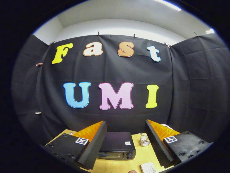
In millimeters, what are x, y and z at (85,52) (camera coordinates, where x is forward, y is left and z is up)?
(851, 384, 480)

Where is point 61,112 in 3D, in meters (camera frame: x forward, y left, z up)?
(0.775, 0.705, -0.358)

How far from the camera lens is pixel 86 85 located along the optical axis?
832 millimetres

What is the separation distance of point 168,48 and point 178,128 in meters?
1.43

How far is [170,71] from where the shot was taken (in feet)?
3.00

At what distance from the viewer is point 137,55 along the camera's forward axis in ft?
2.90

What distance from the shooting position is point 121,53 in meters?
0.87

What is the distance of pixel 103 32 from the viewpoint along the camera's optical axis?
3.007 feet

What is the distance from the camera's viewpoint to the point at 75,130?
2.524ft

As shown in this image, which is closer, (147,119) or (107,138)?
(107,138)

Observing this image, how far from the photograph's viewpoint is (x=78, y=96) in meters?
0.82

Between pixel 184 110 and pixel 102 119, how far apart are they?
106.3 cm

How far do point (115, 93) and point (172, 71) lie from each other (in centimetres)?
91.2

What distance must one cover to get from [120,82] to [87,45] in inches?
28.00

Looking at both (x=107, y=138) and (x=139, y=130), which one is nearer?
(x=107, y=138)

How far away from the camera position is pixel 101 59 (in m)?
0.86

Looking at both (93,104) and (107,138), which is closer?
(107,138)
